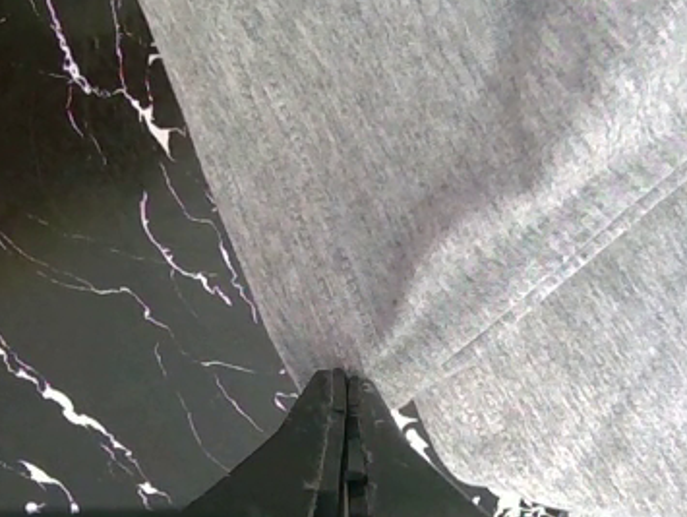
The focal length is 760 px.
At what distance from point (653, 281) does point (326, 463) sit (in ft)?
0.395

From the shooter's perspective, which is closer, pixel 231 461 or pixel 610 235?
pixel 610 235

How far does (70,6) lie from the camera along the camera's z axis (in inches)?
7.80

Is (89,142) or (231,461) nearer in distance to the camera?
(89,142)

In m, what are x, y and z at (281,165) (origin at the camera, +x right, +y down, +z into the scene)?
(-0.015, -0.022, 0.185)

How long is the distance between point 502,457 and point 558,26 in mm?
115

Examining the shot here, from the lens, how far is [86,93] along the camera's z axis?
20.8 centimetres

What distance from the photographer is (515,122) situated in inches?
6.58

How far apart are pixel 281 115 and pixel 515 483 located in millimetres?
120

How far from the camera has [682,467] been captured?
196mm

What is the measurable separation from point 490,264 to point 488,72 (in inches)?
1.70

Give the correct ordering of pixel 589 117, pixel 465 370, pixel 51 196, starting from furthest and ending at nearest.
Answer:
pixel 51 196
pixel 465 370
pixel 589 117

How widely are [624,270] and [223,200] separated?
0.101 m

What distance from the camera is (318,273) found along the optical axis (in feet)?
0.601

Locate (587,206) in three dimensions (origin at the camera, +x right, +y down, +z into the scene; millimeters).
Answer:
(56, -12, 173)

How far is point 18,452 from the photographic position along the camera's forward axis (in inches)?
10.87

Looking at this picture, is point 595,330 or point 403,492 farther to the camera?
point 595,330

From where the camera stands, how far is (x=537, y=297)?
0.620 feet

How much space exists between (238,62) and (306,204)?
3.7cm

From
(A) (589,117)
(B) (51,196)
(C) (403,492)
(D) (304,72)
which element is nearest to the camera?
(C) (403,492)

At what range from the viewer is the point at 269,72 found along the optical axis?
18.1cm

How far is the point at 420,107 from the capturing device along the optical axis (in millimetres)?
176

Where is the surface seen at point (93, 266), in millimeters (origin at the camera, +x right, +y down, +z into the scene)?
(-76, 3, 232)
